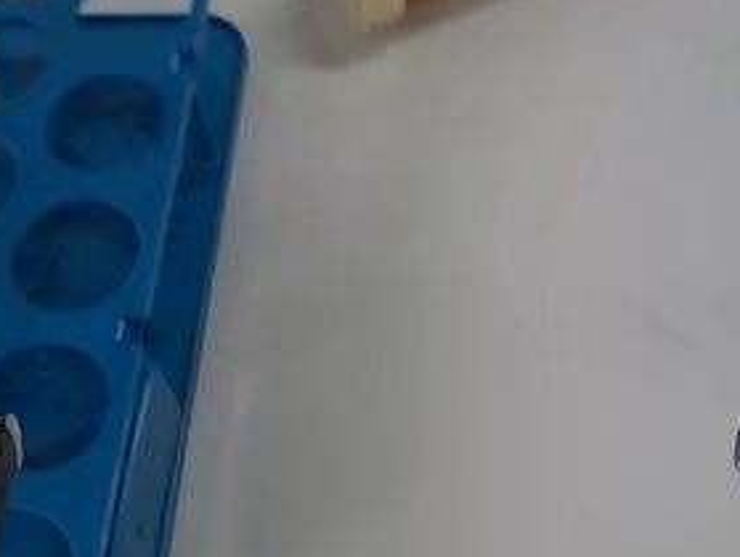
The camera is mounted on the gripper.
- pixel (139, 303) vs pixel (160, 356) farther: Pixel (160, 356).
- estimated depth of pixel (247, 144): 28 cm.
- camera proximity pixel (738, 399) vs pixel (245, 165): Pixel (738, 399).
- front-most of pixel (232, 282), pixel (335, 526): Pixel (335, 526).
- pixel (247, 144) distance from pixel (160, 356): 7 cm.
